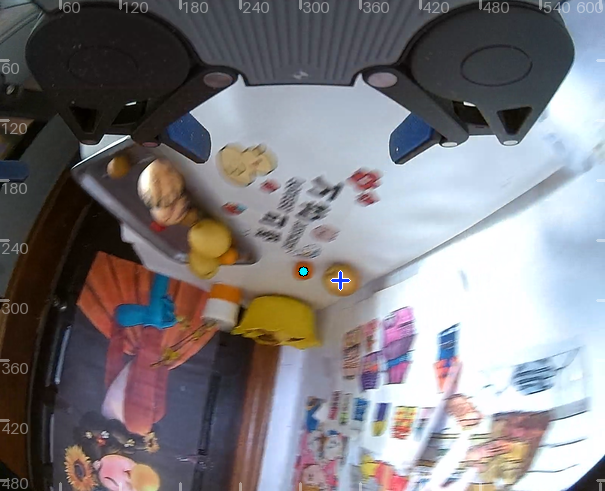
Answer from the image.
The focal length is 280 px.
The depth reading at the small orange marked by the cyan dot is 46.1 centimetres.
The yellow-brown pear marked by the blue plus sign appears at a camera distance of 42.5 centimetres.
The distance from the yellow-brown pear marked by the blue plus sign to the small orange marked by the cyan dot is 6.9 centimetres.
